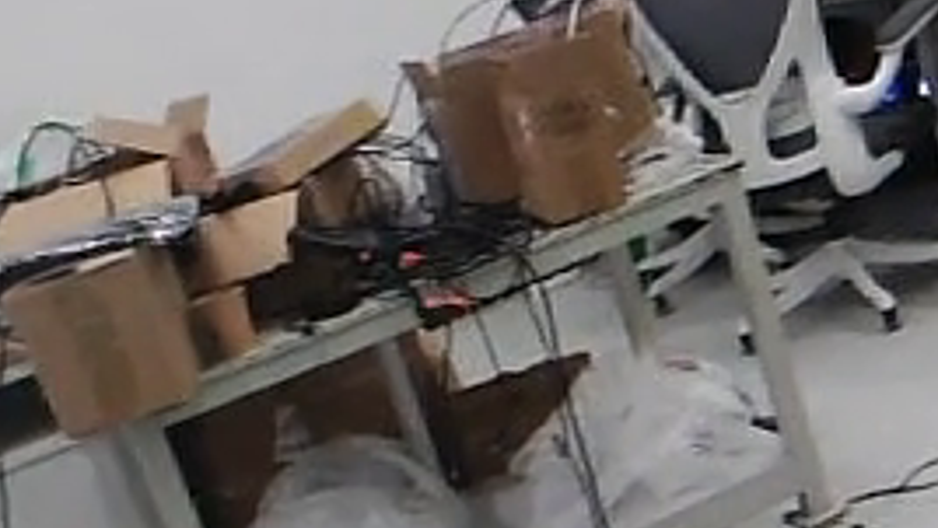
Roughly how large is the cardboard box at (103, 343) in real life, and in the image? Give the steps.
Physical size: about 20.7 cm
Endpoints: (32, 368), (187, 314)
Apparent size = sqrt((187 - 32)^2 + (368 - 314)^2) = 164 px
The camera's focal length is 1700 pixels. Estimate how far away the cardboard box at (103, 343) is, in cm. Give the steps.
Distance from the camera = focal length * physical size / apparent size = 1700 * 20.7 / 164 = 214.6 cm
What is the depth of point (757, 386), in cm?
309.0
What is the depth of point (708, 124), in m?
3.615
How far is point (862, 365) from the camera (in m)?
3.735
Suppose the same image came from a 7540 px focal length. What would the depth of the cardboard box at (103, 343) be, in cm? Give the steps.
Distance from the camera = focal length * physical size / apparent size = 7540 * 20.7 / 164 = 951.7 cm
